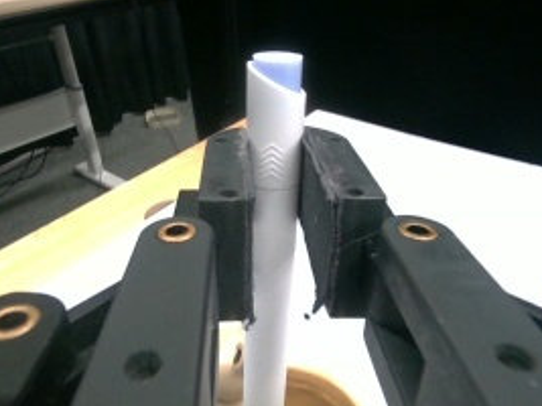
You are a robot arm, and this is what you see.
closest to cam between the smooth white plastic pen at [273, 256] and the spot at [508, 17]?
smooth white plastic pen at [273, 256]

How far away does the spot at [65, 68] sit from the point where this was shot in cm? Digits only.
149.3

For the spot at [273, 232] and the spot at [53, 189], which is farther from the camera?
spot at [53, 189]

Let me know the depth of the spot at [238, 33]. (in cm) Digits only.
111.3

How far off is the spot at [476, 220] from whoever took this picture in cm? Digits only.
38.5

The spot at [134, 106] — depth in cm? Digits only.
225.6

